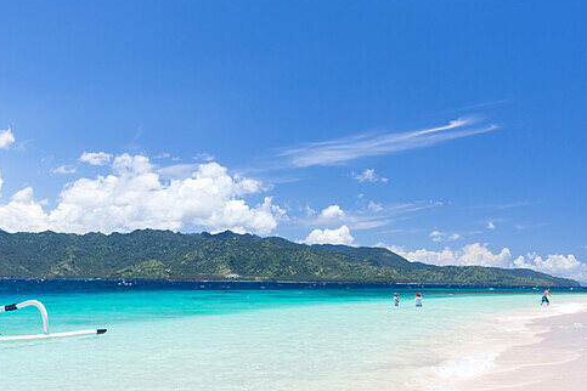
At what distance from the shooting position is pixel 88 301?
253 ft

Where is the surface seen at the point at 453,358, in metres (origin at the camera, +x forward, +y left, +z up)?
(20.38, -5.19, -5.23)

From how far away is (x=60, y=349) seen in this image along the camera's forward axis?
26245 mm

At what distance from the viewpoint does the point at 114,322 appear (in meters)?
43.6

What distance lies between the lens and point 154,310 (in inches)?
2415

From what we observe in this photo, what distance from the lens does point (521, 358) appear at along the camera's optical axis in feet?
65.9

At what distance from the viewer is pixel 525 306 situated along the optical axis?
6915 centimetres

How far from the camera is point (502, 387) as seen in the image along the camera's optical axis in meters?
14.2

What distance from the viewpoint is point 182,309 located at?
6478 cm

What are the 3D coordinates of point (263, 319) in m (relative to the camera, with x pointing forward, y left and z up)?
(45.66, 2.14, -8.89)

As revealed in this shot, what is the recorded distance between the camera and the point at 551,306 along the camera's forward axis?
219 feet
